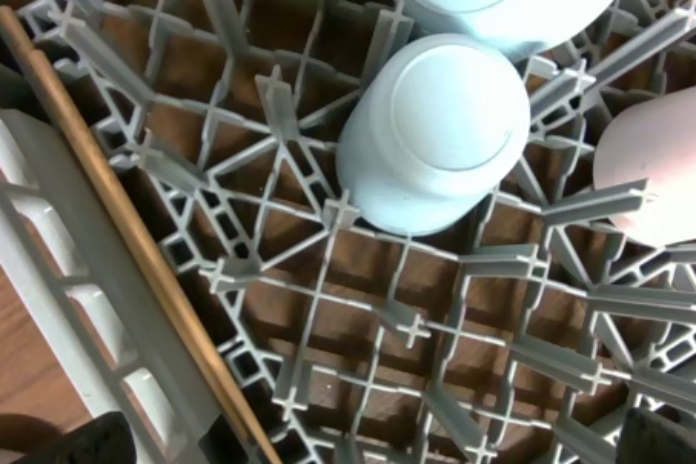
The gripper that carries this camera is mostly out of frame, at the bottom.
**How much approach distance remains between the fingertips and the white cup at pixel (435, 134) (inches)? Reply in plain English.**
The forward distance from the fingertips along the gripper's pointing direction to the white cup at pixel (435, 134) is 4.0 inches.

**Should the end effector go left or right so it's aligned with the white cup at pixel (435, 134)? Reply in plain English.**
Relative to my fingers, the white cup at pixel (435, 134) is on my right.

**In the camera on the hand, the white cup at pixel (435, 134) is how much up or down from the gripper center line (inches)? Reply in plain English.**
The TCP, moving up or down in the tool frame to center on the white cup at pixel (435, 134), needs to go 1.7 inches up.

